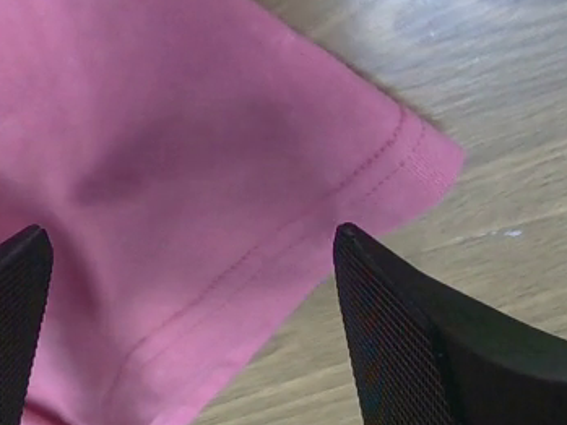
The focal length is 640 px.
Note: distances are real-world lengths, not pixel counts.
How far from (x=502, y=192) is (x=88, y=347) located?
0.121 m

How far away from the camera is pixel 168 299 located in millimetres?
180

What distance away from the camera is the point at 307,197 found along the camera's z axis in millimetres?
164

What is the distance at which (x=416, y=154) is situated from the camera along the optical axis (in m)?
0.160

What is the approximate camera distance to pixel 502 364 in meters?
0.075

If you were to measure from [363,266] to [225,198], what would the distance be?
47 mm

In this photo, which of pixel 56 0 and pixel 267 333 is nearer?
pixel 56 0

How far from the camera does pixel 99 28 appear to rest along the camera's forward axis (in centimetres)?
13.5

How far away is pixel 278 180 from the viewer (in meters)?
0.161

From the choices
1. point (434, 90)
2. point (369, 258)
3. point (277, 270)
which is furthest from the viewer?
point (277, 270)

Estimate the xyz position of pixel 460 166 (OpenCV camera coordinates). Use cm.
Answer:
(4.4, -1.2, 16.5)

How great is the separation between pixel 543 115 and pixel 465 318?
0.084 meters

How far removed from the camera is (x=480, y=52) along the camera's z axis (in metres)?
0.150

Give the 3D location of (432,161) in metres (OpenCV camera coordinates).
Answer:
(0.037, -0.013, 0.162)

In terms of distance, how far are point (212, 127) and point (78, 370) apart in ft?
0.276

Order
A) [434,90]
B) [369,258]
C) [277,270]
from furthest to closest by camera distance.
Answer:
1. [277,270]
2. [434,90]
3. [369,258]

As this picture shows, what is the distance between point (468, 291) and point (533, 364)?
11.6 centimetres

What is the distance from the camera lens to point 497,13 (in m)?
0.145

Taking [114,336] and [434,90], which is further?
[114,336]

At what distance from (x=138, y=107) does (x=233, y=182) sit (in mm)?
30

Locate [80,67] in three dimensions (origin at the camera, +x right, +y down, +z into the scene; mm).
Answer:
(-46, -33, 140)

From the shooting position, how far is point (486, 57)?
0.494 feet

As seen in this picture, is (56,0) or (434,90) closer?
(56,0)
